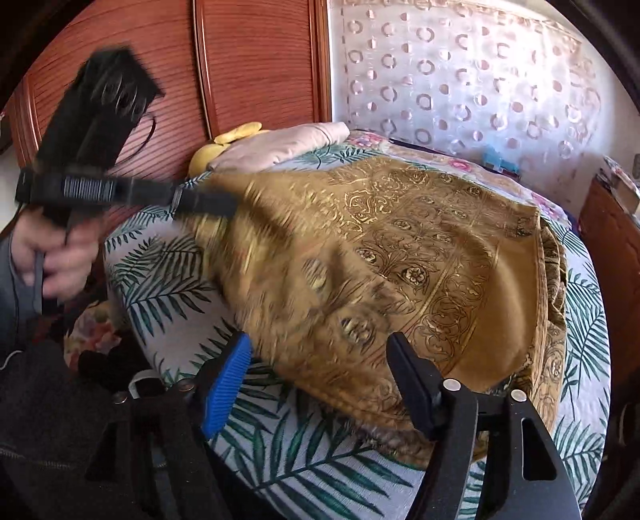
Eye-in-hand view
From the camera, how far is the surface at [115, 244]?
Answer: 33 cm
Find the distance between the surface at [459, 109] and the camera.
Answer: 137 cm
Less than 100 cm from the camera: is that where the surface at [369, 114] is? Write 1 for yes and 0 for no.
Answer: 0
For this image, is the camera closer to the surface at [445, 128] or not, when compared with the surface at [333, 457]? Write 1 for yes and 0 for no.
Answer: 0
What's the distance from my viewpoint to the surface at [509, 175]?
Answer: 127 cm
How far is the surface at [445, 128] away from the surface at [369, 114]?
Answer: 70 cm
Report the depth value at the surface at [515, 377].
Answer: 14 cm
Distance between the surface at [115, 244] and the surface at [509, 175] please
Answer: 208 cm
